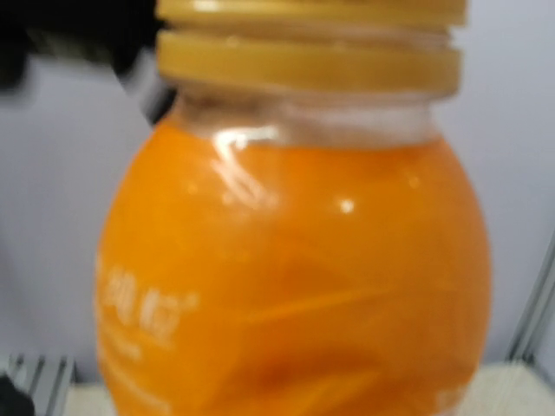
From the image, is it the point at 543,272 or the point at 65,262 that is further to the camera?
the point at 543,272

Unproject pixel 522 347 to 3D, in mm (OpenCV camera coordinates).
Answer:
(437, 243, 695)

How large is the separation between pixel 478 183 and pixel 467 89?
0.435 feet

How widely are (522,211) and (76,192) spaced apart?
24.05 inches

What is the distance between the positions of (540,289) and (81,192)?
703 mm

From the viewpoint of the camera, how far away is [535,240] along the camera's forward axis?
0.636m

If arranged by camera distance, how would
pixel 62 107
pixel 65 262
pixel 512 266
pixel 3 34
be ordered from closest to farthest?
pixel 3 34 → pixel 62 107 → pixel 65 262 → pixel 512 266

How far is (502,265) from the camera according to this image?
64.0 centimetres

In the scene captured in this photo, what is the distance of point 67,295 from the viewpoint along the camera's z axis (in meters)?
0.517

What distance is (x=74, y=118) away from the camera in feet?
1.476

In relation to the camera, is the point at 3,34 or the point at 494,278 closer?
the point at 3,34

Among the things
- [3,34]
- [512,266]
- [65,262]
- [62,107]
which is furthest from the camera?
[512,266]

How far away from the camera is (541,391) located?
23.66 inches

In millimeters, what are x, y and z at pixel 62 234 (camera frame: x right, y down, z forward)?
(-246, 30, 489)

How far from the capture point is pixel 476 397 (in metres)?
0.582

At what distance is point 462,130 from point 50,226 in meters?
0.523

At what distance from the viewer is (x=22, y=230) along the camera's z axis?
0.477 meters

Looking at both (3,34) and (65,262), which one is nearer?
(3,34)

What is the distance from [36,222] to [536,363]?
81.2 centimetres

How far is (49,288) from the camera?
1.669 ft

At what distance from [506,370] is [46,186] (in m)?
0.720

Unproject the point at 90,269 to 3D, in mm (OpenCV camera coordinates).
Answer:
(-221, 73, 511)

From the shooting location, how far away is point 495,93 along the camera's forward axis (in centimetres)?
53.2
